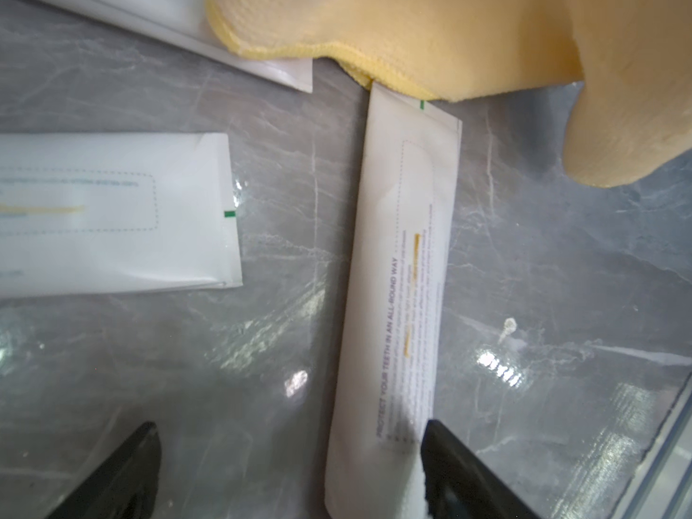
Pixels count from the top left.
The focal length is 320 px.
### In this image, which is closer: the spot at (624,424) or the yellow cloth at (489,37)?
the yellow cloth at (489,37)

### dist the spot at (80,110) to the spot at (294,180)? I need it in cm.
about 7.1 centimeters

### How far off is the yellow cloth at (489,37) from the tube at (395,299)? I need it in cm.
about 9.6 centimeters

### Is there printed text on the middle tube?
Yes, there is.

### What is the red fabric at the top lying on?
The fabric at the top is yellow, not red, and it lies on a grey marbled surface.

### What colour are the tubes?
The tubes are mostly white.

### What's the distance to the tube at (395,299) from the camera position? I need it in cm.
about 11.8 centimeters

